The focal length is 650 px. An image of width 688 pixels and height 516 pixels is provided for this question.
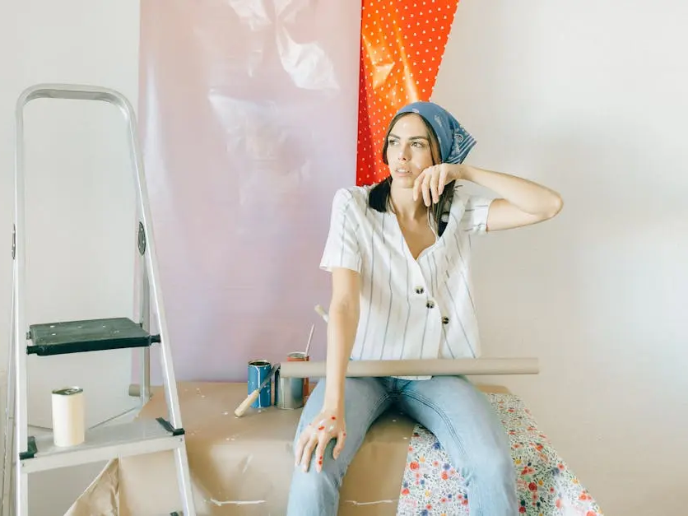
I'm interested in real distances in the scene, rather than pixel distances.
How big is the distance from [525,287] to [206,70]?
110 cm

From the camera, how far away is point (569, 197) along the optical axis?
6.31 feet

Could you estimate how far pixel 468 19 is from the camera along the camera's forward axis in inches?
72.5

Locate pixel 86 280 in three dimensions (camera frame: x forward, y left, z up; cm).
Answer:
(183, 72, -6)

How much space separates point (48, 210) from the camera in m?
1.80

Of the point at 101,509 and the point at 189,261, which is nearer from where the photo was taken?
the point at 101,509

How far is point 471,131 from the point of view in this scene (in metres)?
1.88

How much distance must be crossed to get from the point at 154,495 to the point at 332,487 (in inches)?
16.6

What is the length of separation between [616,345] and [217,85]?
1386 millimetres

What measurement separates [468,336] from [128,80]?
1.14 m

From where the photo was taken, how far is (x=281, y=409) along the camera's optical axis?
1637 mm

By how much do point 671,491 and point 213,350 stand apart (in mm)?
1457

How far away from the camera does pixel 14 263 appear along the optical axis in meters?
1.30

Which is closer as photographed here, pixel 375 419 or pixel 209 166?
pixel 375 419

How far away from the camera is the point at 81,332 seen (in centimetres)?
139

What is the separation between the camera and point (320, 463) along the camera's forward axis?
1239mm

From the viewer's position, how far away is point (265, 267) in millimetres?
1782

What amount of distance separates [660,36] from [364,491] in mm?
1506

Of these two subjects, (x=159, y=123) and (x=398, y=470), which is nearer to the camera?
(x=398, y=470)

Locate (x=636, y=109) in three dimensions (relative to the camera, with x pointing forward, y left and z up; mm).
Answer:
(1900, -850, 430)

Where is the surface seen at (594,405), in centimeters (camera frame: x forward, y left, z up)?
(199, -76, -45)
